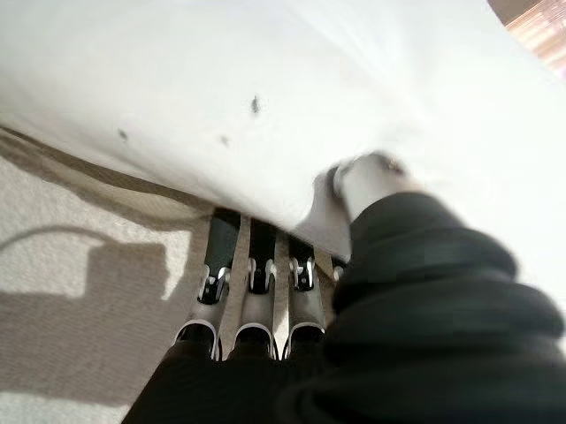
point-to-point distance the spot at (318,229)–the spot at (268,162) (mm)	33
the spot at (273,180) range from camera (mm)	103
sensor-to-spot at (309,201) distance (mm)	103
the spot at (318,229) distance to camera (mm)	103
